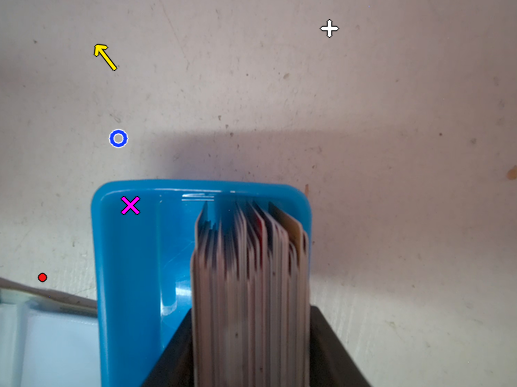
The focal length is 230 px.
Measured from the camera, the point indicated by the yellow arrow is thirteen centimetres away.
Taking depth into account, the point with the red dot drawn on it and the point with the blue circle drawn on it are ten centimetres apart.
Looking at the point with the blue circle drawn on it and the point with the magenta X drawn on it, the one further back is the point with the blue circle drawn on it.
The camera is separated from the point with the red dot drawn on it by fourteen centimetres.
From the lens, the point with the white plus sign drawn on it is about thirteen centimetres away.
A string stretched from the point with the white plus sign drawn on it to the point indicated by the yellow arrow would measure thirteen centimetres.
